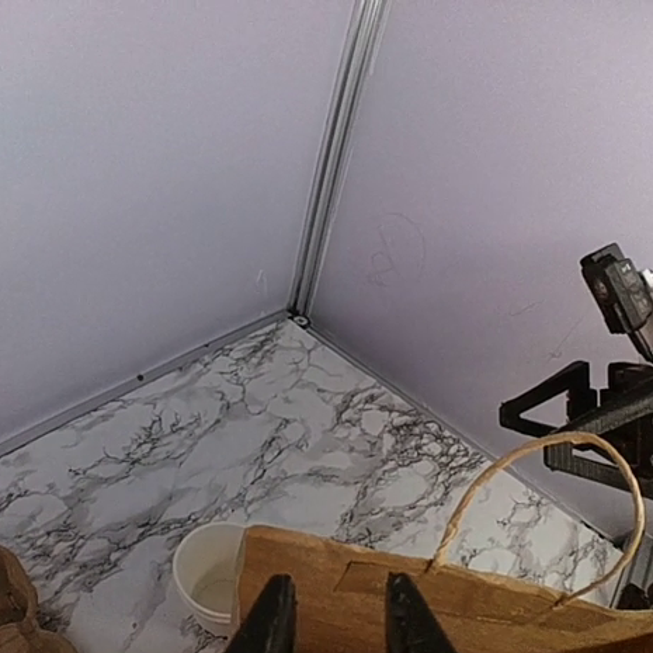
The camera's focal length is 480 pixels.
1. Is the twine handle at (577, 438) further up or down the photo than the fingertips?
Up
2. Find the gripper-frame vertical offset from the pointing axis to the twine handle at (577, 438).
Down: 4.5cm
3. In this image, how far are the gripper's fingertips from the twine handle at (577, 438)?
Approx. 17.3cm
